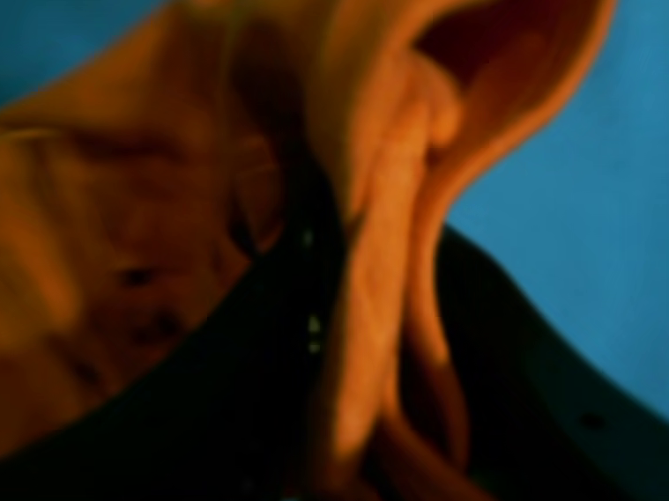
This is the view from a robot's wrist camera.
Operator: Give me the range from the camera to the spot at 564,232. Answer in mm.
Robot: about 181 millimeters
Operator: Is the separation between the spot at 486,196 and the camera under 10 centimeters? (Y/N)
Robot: N
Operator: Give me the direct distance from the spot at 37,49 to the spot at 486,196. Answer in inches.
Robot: about 7.1 inches
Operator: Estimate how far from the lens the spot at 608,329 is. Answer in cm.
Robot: about 18.2 centimeters
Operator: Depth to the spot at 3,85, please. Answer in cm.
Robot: about 19.2 centimeters
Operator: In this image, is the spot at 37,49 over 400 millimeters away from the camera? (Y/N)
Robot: N
